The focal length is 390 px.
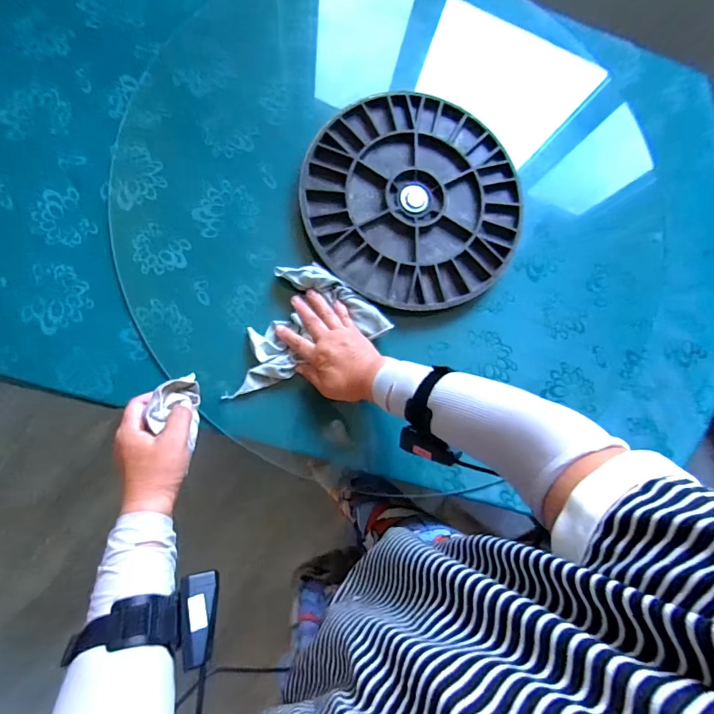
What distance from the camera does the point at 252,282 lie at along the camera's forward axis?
1.846 feet

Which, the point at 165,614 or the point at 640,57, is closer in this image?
the point at 165,614

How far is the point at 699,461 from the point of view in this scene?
1632 millimetres

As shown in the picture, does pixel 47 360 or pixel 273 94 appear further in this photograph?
pixel 273 94

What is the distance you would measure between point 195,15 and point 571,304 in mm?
741

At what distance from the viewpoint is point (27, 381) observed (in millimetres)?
517

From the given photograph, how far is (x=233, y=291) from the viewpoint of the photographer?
1.838 ft

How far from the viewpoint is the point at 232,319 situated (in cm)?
55.7

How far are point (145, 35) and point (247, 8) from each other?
0.159 metres

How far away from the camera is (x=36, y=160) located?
547mm

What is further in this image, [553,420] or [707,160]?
[707,160]

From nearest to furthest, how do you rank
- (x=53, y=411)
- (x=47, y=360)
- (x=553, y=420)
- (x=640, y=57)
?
(x=553, y=420) < (x=47, y=360) < (x=640, y=57) < (x=53, y=411)

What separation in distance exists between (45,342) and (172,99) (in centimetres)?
39.6

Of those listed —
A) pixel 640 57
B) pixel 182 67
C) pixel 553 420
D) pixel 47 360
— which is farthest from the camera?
pixel 640 57

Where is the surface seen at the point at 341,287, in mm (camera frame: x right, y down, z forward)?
(-22, -99, 556)

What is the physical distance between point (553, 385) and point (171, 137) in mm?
691

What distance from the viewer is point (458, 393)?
395 millimetres

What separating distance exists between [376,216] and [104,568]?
0.521 m

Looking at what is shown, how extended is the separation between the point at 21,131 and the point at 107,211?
6.49 inches

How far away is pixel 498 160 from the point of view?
0.628 m

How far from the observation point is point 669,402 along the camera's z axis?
0.641 meters

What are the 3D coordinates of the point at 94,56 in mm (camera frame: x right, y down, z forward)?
(-386, -442, 572)

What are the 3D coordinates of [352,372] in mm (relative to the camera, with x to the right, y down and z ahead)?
(-5, 21, 503)
